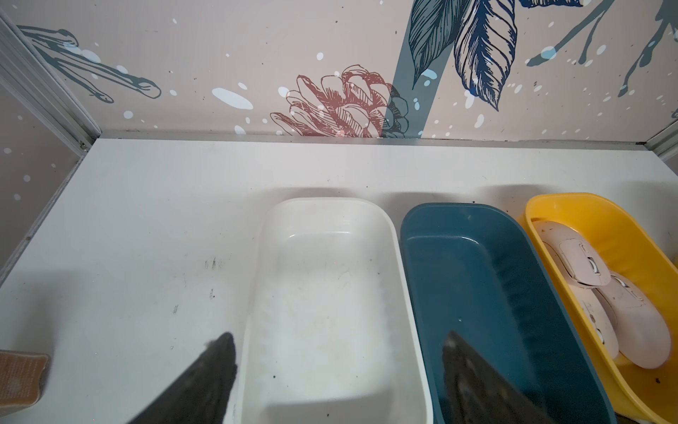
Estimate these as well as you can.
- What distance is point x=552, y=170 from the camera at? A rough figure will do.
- About 46 centimetres.
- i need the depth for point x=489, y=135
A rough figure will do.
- About 52 centimetres.
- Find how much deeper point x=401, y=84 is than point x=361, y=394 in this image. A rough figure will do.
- About 17 centimetres.
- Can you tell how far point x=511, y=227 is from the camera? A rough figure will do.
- About 31 centimetres.
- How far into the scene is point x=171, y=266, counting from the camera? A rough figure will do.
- About 31 centimetres.
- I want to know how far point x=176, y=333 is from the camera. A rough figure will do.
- About 27 centimetres.
